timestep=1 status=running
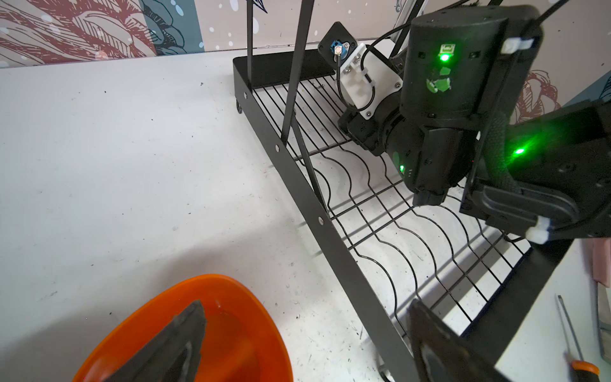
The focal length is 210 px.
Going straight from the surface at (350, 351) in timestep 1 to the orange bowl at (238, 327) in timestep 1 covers 110 mm.
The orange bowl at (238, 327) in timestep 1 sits 201 mm from the camera.
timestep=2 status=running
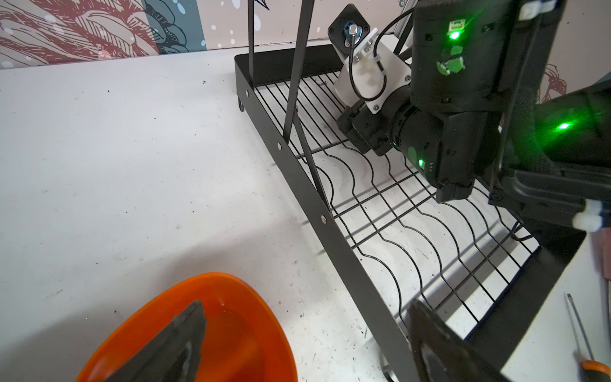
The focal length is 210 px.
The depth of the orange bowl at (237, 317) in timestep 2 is 203 mm.
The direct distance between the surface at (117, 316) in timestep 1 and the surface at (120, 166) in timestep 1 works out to 161 mm.
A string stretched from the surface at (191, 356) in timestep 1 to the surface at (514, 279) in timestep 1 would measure 344 mm.
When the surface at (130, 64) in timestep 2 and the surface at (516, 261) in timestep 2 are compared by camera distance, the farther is the surface at (130, 64) in timestep 2.
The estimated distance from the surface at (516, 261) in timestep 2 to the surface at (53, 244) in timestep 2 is 517 mm.
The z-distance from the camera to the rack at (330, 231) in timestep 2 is 214 mm.
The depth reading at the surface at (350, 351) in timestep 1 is 210 mm.
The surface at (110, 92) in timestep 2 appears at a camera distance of 318 mm.
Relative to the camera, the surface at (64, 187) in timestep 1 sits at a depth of 236 mm.
